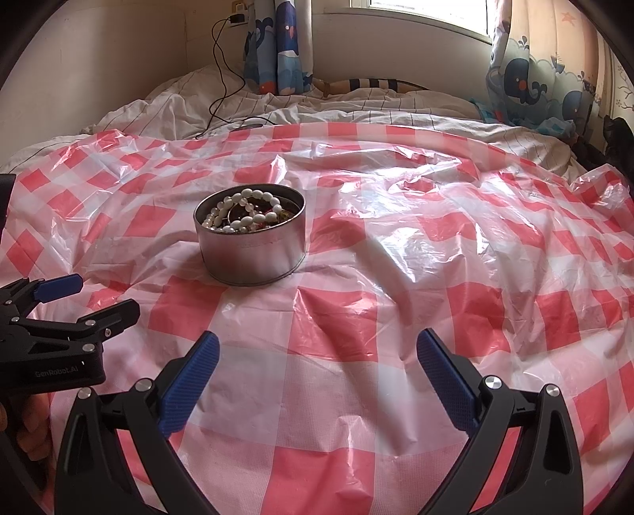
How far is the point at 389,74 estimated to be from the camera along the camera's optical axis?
714 millimetres

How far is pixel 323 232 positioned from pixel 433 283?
11.4 cm

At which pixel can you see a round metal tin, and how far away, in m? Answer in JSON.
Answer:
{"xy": [251, 254], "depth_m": 0.173}

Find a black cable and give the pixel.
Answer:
[220,67]

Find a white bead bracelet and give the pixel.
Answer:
(242, 214)

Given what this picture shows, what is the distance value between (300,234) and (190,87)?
29.54 inches

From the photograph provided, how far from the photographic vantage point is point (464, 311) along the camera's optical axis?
144mm

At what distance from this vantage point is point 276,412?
116 mm

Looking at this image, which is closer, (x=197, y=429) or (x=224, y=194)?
(x=197, y=429)

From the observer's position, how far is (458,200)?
268 mm

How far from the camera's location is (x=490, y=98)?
55.3 cm

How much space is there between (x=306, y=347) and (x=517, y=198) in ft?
1.344

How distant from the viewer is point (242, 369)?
0.431 ft

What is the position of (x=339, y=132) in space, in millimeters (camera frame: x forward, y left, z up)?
(419, -42, 256)

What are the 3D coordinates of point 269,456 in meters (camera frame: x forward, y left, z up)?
(0.099, 0.026, -0.102)

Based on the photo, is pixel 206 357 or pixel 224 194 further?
pixel 224 194

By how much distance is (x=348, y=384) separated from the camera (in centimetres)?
12.7

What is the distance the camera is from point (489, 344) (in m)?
0.130

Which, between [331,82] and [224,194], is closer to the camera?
[224,194]

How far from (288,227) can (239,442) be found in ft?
0.484

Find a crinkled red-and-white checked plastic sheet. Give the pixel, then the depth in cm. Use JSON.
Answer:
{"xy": [436, 254], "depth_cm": 18.0}
